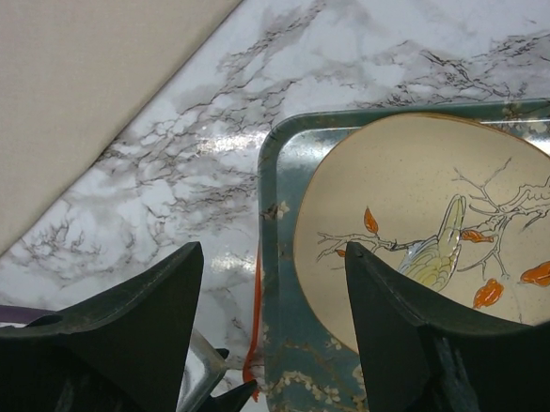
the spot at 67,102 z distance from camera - 42.6 cm.
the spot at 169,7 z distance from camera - 35.7 cm.
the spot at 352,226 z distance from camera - 30.1 cm.
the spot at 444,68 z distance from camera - 27.3 cm.
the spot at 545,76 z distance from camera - 24.9 cm.
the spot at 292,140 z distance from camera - 32.4 cm.
